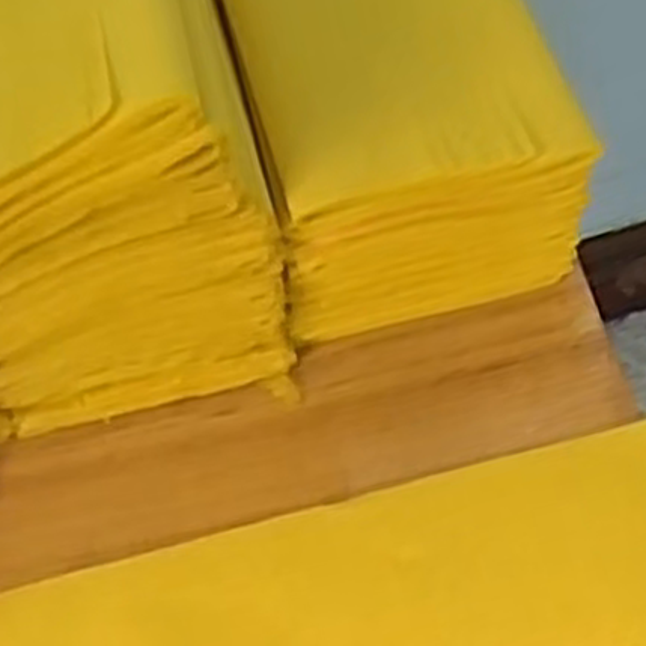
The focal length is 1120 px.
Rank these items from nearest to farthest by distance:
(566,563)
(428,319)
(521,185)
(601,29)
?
(566,563), (521,185), (428,319), (601,29)

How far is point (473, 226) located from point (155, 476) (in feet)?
0.535

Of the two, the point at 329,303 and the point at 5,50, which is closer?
the point at 5,50

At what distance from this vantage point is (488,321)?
1.580 ft

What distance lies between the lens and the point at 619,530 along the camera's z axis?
40.0 cm

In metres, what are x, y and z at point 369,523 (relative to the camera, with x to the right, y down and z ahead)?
(0.017, 0.076, 0.420)

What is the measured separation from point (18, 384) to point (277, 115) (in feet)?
0.484

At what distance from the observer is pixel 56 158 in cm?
38.4

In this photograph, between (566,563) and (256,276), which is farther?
(256,276)

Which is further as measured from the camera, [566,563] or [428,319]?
[428,319]

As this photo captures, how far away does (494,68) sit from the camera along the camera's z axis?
0.454 metres

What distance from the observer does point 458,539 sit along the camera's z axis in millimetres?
411

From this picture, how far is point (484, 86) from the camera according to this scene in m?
0.450

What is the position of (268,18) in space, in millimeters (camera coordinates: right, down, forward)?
(-20, -120, 477)

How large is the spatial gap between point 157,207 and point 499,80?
14.4 cm

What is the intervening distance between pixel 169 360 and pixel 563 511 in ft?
0.565

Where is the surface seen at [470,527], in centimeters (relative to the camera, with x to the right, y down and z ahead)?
(5.5, 7.6, 41.2)

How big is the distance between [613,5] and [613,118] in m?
0.087

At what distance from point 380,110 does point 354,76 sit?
18mm

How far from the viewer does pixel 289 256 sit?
449mm

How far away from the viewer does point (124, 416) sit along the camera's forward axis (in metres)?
0.483

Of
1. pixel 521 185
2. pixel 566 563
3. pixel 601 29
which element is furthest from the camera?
pixel 601 29

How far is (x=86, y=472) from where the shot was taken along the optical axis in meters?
0.469
